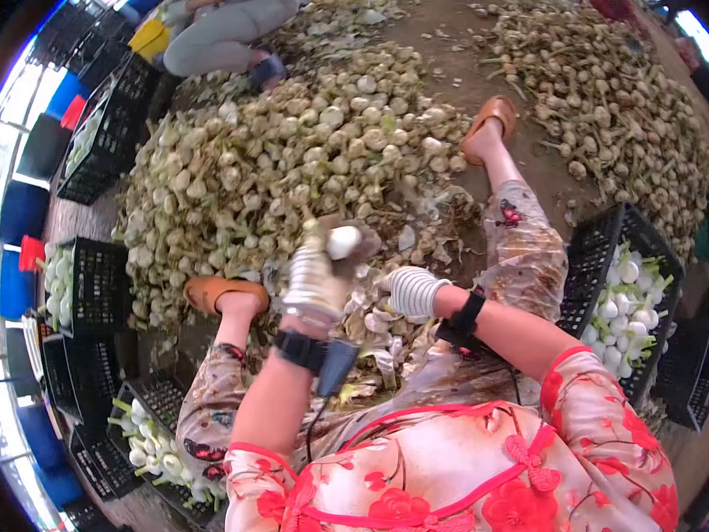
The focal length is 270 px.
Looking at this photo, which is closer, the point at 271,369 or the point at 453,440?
the point at 453,440

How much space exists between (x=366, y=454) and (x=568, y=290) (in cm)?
58.3

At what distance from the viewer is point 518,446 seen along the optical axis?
5.93 inches

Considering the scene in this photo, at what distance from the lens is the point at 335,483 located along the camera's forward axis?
18.6 cm

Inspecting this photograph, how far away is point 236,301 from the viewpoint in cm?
62.3

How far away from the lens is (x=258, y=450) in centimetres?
24.4

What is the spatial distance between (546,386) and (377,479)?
20.8cm

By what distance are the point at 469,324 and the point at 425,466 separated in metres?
0.20

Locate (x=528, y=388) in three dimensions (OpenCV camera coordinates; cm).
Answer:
(26.8, 18.9, 32.9)

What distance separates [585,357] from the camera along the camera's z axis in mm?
211

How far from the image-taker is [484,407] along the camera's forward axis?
0.21m

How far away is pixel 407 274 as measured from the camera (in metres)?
0.39

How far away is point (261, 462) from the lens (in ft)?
0.73

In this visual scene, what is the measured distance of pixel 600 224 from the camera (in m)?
0.45

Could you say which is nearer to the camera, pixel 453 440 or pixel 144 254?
pixel 453 440

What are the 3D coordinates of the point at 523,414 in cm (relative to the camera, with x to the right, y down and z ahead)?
(15.2, 13.4, 18.5)

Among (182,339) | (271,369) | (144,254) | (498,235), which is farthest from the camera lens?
(182,339)

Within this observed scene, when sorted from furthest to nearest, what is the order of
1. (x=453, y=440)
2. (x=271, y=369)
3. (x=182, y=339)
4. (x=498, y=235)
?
(x=182, y=339) > (x=498, y=235) > (x=271, y=369) > (x=453, y=440)

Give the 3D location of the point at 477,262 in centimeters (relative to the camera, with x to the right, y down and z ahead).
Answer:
(30.2, -1.1, 62.2)

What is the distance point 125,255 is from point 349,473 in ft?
2.94

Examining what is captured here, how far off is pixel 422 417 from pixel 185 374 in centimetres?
77.9

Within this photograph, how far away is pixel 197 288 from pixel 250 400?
46.5 cm

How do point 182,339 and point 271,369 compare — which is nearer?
point 271,369
